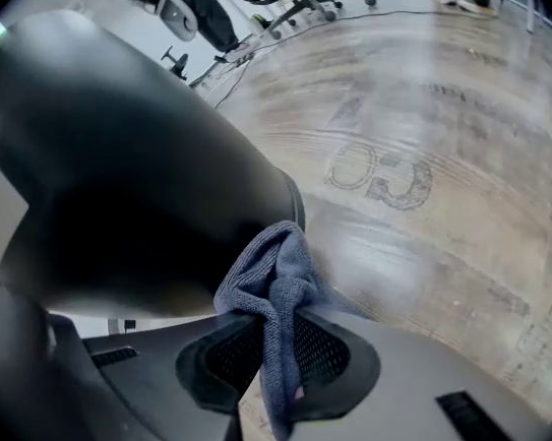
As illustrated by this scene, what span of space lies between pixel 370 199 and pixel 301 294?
111 millimetres

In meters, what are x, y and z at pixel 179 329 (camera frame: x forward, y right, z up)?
(0.058, -0.048, -0.053)

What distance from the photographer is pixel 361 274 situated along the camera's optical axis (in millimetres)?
121

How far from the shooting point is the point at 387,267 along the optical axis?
110mm

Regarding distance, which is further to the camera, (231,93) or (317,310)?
(231,93)

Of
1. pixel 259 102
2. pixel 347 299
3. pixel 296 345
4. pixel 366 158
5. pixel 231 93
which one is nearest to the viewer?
pixel 296 345

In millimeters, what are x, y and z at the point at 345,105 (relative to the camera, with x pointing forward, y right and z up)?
(190, 101, 174)

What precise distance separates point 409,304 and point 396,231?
64 millimetres

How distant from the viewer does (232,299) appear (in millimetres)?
93

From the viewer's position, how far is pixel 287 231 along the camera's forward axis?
109 mm

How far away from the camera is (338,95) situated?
0.205 meters

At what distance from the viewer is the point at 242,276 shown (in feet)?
0.328

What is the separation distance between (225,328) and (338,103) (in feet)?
0.981

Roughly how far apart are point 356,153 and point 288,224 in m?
0.125

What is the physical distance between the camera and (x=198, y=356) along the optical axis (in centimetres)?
4.2

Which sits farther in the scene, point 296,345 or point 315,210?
point 315,210

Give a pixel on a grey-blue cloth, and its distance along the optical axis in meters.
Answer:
[277, 272], 0.105 meters

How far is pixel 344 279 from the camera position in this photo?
0.128 meters
